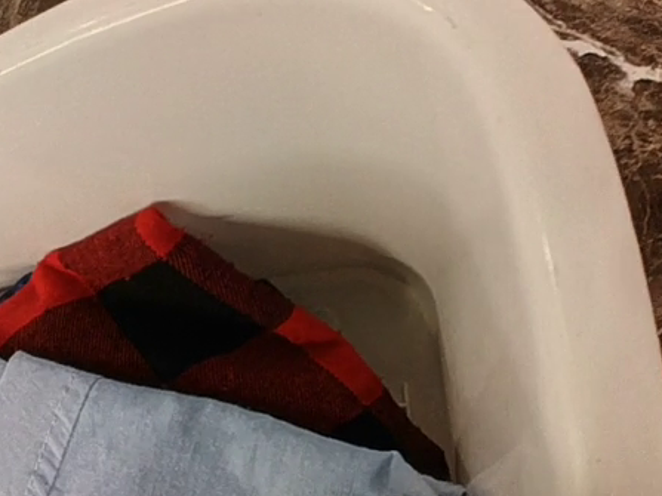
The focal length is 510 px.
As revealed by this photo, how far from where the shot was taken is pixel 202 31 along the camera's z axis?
108 millimetres

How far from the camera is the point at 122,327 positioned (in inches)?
6.88

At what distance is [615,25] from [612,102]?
0.160 ft

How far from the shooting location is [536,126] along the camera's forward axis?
8.1 centimetres

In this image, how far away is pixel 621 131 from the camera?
0.209m

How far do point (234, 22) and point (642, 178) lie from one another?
0.192 meters

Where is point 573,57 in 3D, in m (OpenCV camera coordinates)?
(0.120, -0.096, 0.221)

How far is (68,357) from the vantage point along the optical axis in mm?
173

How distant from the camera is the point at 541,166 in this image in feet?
0.260

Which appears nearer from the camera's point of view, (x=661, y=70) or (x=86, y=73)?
(x=86, y=73)

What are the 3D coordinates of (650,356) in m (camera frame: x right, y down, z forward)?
(0.050, 0.017, 0.068)

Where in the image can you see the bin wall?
(539, 202)

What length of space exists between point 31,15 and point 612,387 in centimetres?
42.7

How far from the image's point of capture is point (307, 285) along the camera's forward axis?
0.662 ft

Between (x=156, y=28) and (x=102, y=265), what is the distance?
96 millimetres

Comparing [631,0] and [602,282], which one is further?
[631,0]

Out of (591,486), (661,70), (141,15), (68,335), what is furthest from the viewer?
(661,70)

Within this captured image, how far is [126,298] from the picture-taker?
173 millimetres
